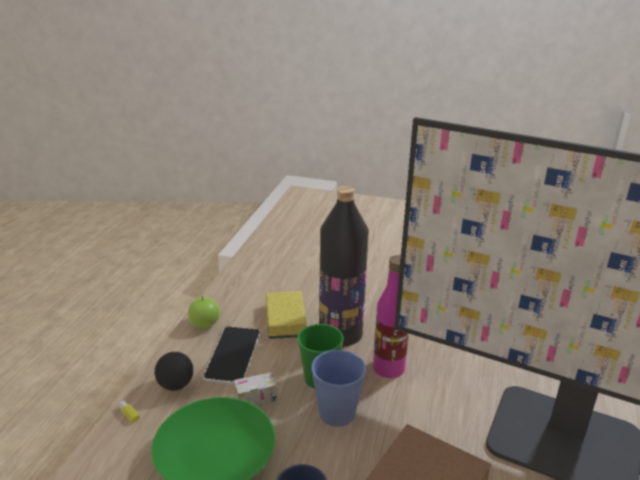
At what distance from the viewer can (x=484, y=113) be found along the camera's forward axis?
3.322 meters

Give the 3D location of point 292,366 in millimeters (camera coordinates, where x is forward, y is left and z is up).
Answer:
(1123, 51, -233)

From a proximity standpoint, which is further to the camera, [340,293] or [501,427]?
[340,293]

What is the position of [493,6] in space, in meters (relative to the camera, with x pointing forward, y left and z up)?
(3.054, -0.867, 1.167)

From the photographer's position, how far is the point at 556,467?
0.918 metres

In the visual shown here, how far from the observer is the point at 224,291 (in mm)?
1334

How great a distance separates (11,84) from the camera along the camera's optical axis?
3227mm

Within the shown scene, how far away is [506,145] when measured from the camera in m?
0.808

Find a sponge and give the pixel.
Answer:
(285, 314)

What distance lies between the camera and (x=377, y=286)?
1.358 meters

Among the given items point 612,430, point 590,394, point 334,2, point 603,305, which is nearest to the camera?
point 603,305

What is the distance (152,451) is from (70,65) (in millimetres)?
2791

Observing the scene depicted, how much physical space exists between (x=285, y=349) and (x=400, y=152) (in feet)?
7.958

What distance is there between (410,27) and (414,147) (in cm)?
244.3

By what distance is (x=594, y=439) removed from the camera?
0.966 meters

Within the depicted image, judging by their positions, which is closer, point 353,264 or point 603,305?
point 603,305

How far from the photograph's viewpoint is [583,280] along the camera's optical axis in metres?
0.840

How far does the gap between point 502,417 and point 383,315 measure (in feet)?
0.836

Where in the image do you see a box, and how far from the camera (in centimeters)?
[256,389], 101.7 centimeters
